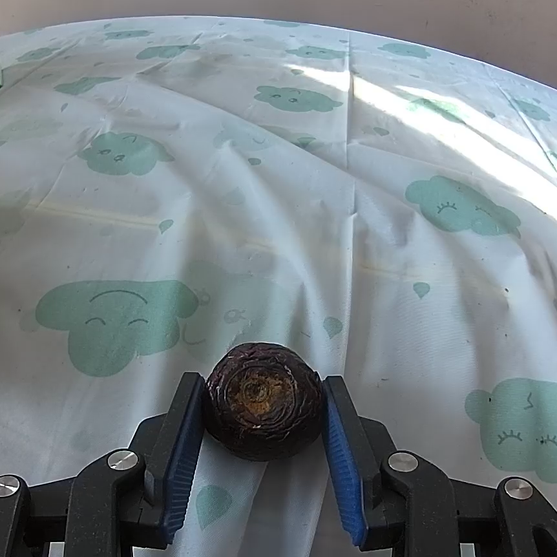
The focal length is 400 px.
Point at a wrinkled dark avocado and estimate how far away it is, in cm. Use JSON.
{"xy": [263, 409], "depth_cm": 10.5}
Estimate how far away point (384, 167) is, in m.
0.215
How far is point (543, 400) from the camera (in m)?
0.124
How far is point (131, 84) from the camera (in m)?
0.289
